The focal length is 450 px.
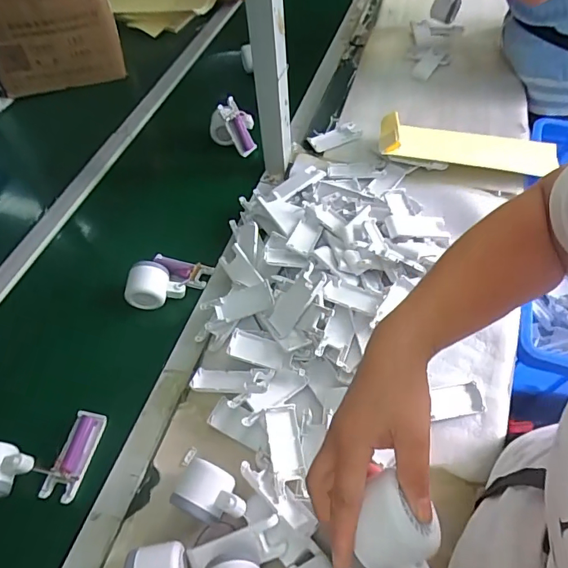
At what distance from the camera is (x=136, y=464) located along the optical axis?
1.808ft

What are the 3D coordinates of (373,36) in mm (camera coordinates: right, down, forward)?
(203, -562, 1024)

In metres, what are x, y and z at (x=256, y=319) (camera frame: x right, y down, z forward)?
(-0.039, 0.050, 0.625)

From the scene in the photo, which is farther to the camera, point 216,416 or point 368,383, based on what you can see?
point 216,416

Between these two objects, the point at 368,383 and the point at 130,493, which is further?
the point at 130,493

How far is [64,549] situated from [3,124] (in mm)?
909

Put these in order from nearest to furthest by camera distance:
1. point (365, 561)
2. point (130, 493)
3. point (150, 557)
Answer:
point (365, 561)
point (150, 557)
point (130, 493)

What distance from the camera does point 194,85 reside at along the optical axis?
3.178 ft

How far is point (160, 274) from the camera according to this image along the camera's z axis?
0.66 m

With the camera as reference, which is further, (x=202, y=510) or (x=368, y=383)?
(x=202, y=510)

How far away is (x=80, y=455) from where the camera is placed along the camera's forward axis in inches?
21.83

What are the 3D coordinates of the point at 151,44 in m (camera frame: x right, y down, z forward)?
(-0.339, -0.614, 1.156)

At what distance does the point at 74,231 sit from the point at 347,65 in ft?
2.26

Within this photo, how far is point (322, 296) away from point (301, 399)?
13.5 cm

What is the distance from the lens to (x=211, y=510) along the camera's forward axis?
0.47 metres

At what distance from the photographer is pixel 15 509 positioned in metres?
0.52

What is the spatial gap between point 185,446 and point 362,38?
3.310ft

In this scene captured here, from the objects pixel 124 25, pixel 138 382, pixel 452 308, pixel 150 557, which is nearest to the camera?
pixel 452 308

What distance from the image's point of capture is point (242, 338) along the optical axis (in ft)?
1.97

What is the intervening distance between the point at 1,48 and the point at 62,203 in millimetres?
355

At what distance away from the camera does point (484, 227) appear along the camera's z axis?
0.37m

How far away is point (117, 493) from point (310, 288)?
33.9 cm

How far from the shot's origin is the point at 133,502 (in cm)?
52.4
